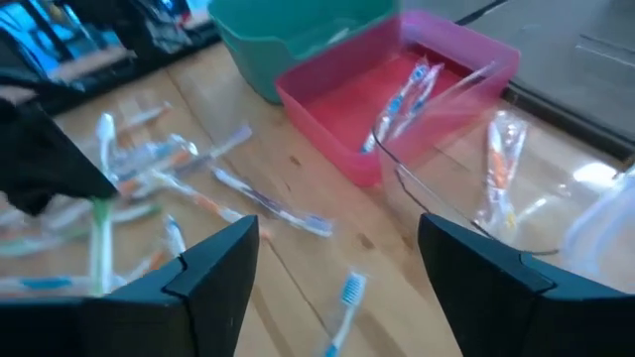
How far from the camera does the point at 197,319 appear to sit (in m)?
0.062

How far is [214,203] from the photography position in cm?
38.5

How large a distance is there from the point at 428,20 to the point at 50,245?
580 millimetres

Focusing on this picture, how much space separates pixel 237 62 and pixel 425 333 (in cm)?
43.9

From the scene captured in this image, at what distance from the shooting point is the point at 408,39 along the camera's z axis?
0.507m

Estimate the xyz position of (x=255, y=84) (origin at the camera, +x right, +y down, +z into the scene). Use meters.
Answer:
(-0.091, -0.137, 0.487)

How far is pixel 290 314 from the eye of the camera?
29.8 cm

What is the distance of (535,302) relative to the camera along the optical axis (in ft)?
0.197

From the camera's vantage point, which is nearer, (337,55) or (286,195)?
(286,195)

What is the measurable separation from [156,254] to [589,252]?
1.208ft

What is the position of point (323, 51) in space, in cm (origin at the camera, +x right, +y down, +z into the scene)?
(1.1, -17.0, 43.9)

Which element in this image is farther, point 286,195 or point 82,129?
point 82,129

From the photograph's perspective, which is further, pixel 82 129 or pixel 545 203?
pixel 82 129

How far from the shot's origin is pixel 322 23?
1.990 feet

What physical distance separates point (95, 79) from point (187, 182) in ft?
1.084

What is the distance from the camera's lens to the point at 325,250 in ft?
1.094

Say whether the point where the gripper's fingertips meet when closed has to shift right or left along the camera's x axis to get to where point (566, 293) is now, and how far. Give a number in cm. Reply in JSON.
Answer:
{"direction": "right", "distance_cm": 3.6}

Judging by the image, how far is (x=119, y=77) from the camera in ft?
1.909

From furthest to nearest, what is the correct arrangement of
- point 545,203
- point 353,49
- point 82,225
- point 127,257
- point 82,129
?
point 82,129 > point 353,49 > point 82,225 > point 127,257 > point 545,203

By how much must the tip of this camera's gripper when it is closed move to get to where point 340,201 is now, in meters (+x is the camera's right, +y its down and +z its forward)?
(0.017, 0.011, 0.259)

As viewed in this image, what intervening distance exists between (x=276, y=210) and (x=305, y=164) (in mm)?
76

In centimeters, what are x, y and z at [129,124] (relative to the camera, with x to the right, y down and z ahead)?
(-29.5, -8.2, 51.0)

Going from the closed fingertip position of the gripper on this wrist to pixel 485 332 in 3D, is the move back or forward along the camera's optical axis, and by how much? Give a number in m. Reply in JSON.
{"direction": "back", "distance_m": 0.035}

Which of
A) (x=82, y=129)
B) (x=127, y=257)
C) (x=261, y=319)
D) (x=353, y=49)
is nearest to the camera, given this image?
(x=261, y=319)

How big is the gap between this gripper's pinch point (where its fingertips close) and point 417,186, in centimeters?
16.5

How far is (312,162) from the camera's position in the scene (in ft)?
1.351

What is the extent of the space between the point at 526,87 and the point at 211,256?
1.508 feet
